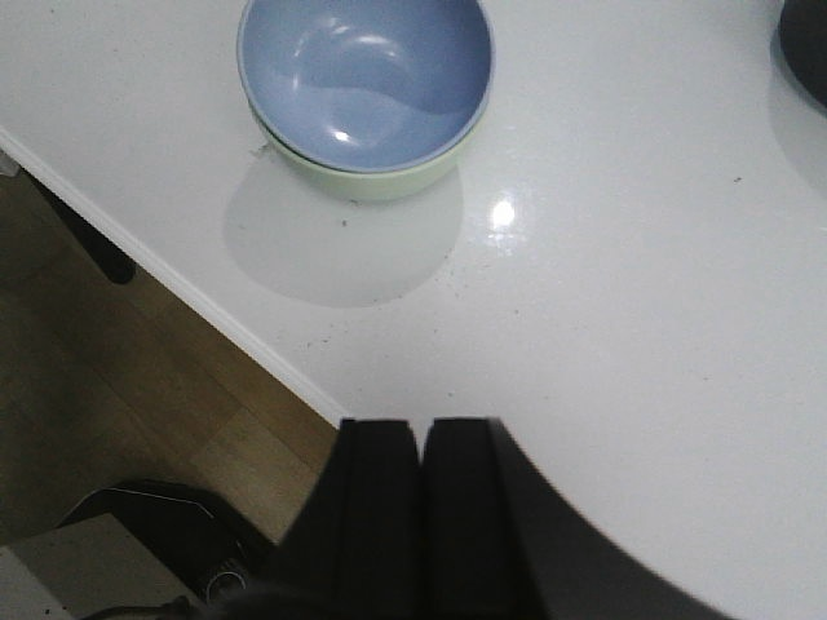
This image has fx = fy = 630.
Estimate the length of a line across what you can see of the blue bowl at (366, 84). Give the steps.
True size ≈ 12.8 cm
Edges: (243, 86), (489, 86)
Size in pixels = 489 − 243 = 246 px
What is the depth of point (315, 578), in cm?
7.4
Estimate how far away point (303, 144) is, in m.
0.363
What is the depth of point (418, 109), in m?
0.386
